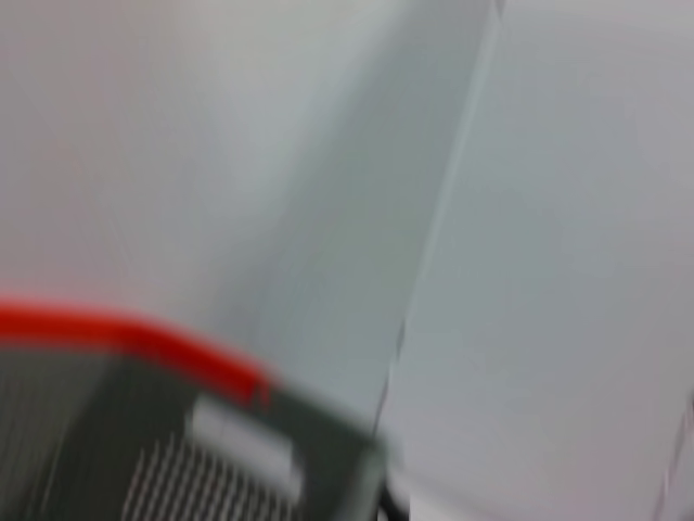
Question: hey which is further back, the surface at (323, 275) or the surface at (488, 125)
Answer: The surface at (488, 125)

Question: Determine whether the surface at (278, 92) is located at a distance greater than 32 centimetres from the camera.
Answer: Yes

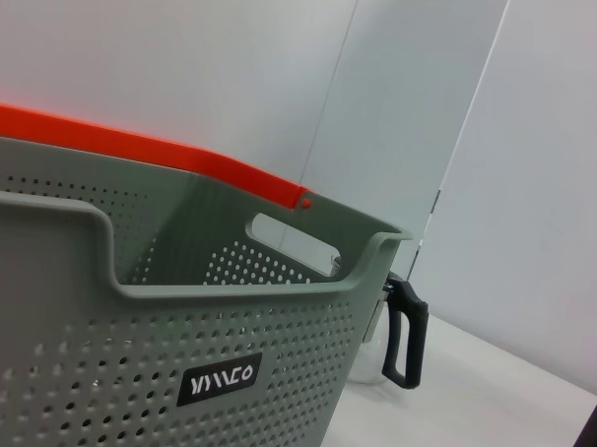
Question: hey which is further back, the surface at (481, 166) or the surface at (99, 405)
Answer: The surface at (481, 166)

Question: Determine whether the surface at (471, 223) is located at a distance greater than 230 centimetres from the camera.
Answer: No

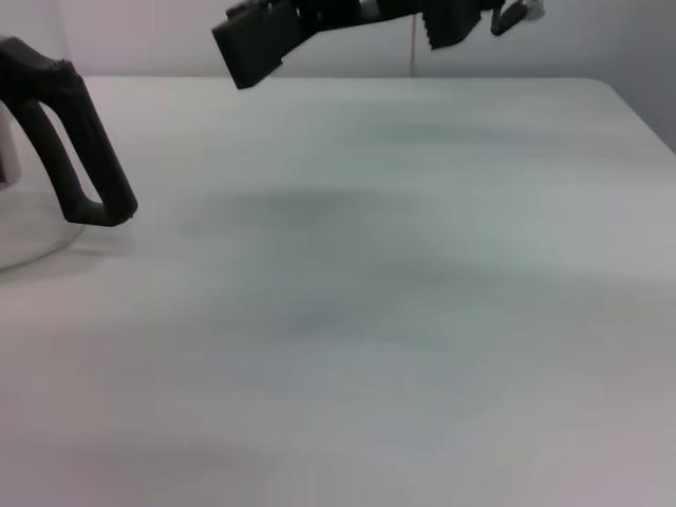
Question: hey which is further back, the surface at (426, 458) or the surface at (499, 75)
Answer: The surface at (499, 75)

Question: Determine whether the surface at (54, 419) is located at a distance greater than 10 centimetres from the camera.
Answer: Yes

